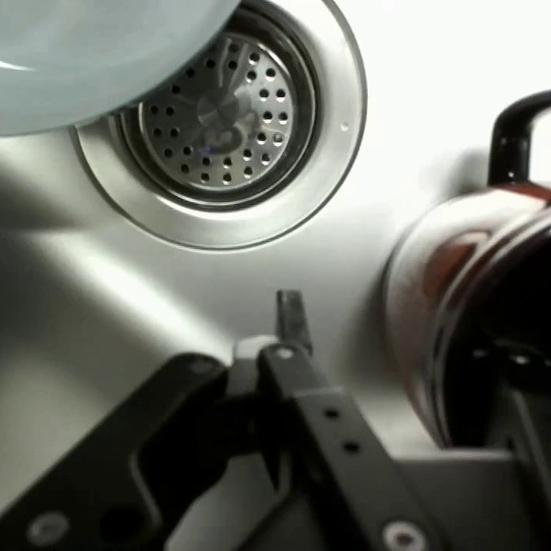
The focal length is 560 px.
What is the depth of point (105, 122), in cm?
23.2
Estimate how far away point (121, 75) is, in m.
0.21
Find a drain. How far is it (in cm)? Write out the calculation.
Pixel: (218, 131)
Endpoints: (162, 187), (302, 56)
Span in the image = √((302 - 162)² + (187 - 56)²) = 192 px
True span ≈ 7.9 cm
Depth = focal length × true span / span in the image = 560 × 7.9 / 192 = 23.0 cm
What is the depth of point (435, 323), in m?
0.15
